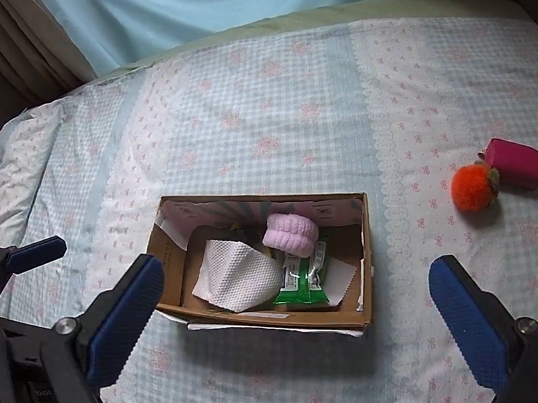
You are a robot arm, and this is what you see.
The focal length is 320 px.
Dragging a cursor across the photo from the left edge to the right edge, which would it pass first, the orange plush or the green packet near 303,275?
the green packet

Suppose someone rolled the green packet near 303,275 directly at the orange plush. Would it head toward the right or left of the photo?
right

